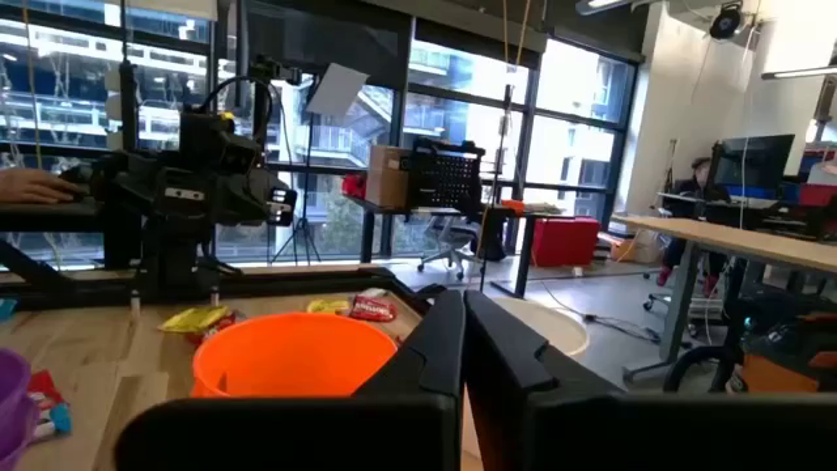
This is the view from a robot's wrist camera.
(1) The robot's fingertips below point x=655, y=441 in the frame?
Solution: No.
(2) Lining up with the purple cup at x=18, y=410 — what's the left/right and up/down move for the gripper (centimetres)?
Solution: 26 to the left / 13 down
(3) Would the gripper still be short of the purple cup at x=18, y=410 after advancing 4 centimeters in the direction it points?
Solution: Yes.
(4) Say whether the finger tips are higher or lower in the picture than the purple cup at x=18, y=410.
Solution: Higher.
